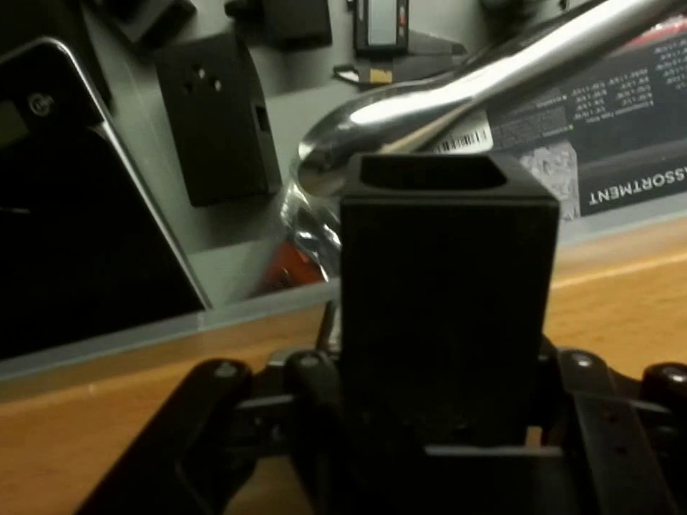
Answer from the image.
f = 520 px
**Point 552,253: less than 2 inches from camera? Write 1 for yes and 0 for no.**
0

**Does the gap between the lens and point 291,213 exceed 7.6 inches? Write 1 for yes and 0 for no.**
1

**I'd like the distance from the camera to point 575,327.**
6.8 inches

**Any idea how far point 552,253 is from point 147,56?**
11.0 inches

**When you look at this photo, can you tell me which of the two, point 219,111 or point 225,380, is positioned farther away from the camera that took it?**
Point 219,111

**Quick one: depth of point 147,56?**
12.1 inches

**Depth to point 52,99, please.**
11.2 inches

